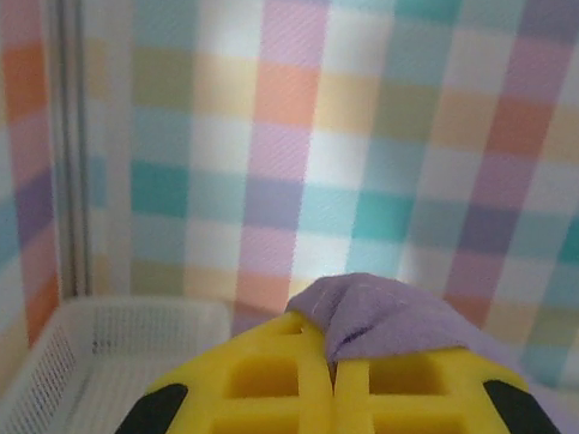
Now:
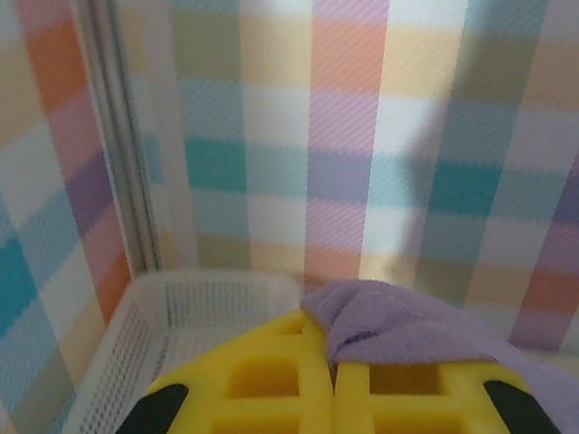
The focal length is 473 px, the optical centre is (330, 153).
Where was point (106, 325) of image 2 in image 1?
[29, 347]
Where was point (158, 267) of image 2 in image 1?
[88, 294]
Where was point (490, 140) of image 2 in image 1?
[405, 173]
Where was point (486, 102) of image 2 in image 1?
[400, 140]
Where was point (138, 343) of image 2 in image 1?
[61, 369]
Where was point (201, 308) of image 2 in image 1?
[130, 336]
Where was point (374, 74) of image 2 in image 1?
[308, 112]
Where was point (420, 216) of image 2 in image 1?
[344, 242]
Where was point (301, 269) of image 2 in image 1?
[232, 295]
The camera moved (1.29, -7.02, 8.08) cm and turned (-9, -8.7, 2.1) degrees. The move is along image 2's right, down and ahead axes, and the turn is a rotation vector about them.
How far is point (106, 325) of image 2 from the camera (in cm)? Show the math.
Match in image 1: (29, 347)
Lens distortion: small
Corrected for the turn = (29, 347) rotated by (9, 8.7, -2.1) degrees = (138, 262)
Parallax in y = 262 - 325 = -63 px
Pixels from centre = 262 - 153 = 109 px
Depth = (focal length * move down - pixels from centre * move ahead) / parallax = (473 * (-7.02) - 109 * 8.08) / (-63) = (-3320.46 - 880.72) / (-63) = -4201.18 / (-63) = 66.7 cm
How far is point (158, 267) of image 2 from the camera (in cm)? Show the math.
Match in image 1: (88, 294)
Lens distortion: small
Corrected for the turn = (88, 294) rotated by (9, 8.7, -2.1) degrees = (182, 217)
Parallax in y = 217 - 267 = -50 px
Pixels from centre = 217 - 153 = 64 px
Depth = (focal length * move down - pixels from centre * move ahead) / parallax = (473 * (-7.02) - 64 * 8.08) / (-50) = (-3320.46 - 517.12) / (-50) = -3837.58 / (-50) = 76.8 cm
